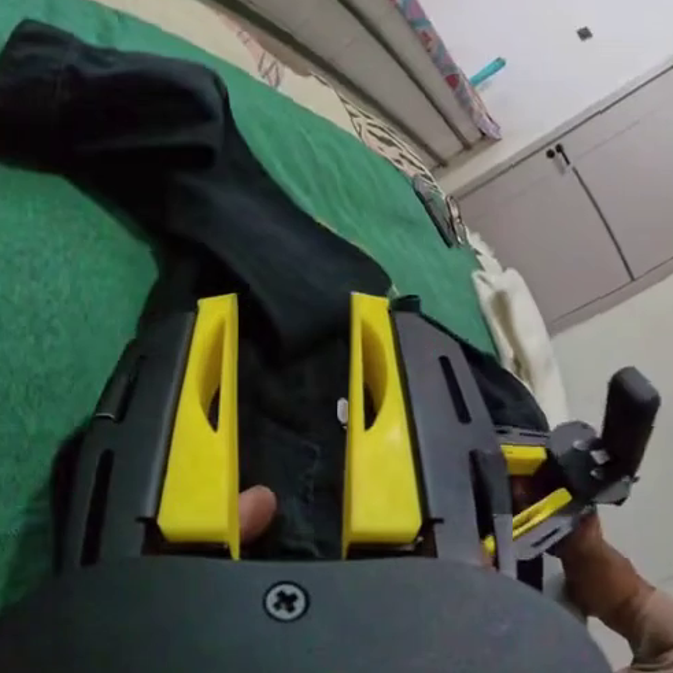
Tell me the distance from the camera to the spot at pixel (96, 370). 149 mm.
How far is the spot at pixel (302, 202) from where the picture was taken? 374 mm.
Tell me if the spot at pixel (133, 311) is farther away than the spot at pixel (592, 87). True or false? False.
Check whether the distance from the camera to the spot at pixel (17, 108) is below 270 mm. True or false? True.
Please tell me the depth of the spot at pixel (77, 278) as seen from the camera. 159 mm.
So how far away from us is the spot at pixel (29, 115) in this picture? 139 mm.
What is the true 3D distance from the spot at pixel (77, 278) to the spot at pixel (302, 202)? 258 mm.
